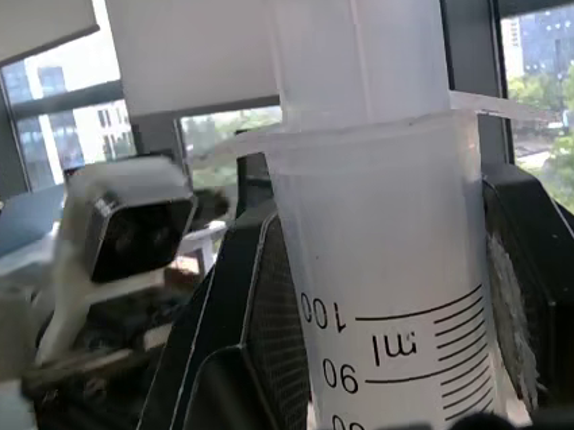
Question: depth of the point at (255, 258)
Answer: 7.9cm

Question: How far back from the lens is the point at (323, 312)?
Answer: 8.4cm

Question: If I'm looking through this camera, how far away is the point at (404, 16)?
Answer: 7.1cm

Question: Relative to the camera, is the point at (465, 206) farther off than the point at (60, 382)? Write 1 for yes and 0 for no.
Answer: 0

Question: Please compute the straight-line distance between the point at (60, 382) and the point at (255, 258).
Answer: 13.8cm

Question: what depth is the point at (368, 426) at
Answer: 8.9cm

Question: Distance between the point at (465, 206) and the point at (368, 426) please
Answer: 4.0cm

